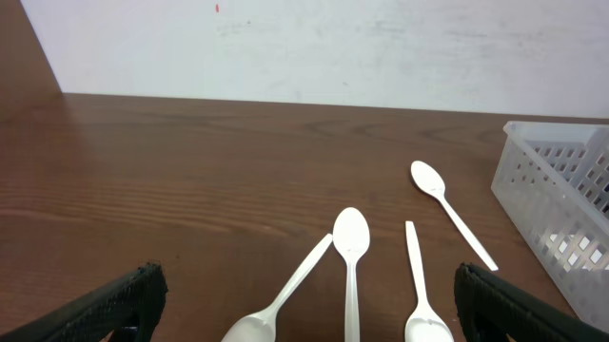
Prompt: To get to the white spoon seen at (352, 233), must the grey container seen at (550, 181) move right or left in the picture?
Response: left

Prompt: In the image, to move the white spoon seen at (352, 233) to the grey container seen at (550, 181), is the direction down or up?
Response: up

